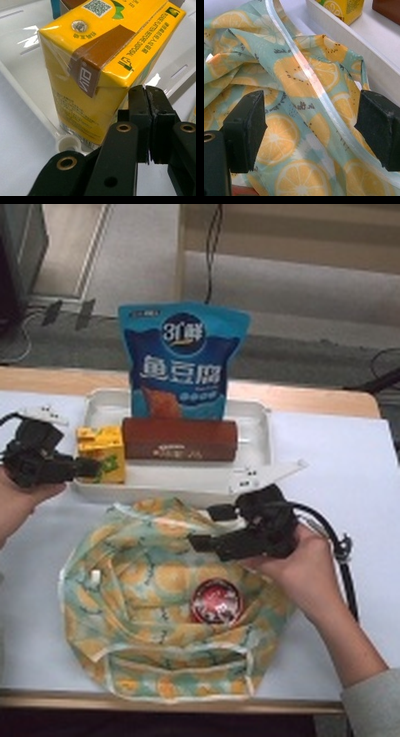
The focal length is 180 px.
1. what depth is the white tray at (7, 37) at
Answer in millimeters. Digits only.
203
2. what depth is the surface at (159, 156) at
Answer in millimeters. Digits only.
81
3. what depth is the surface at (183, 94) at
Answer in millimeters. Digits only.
195
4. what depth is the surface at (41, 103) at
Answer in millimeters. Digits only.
172
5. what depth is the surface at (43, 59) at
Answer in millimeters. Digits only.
194
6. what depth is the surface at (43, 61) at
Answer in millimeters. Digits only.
194
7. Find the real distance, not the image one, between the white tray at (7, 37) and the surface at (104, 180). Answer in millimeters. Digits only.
202
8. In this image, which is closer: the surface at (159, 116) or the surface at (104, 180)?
surface at (104, 180)
